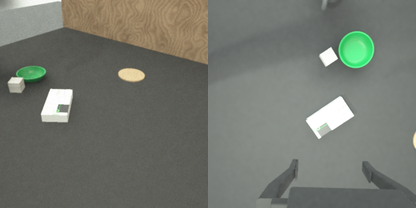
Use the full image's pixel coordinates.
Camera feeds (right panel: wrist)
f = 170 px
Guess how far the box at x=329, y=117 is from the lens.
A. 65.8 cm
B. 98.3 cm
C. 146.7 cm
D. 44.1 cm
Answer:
D
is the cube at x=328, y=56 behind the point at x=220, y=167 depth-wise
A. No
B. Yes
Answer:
A
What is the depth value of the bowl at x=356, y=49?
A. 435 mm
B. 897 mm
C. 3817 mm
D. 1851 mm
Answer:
A
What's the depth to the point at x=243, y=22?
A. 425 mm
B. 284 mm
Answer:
A
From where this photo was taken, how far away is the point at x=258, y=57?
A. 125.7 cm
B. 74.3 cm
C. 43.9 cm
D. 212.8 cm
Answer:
C
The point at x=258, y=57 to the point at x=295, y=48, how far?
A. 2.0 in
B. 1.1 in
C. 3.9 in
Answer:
C
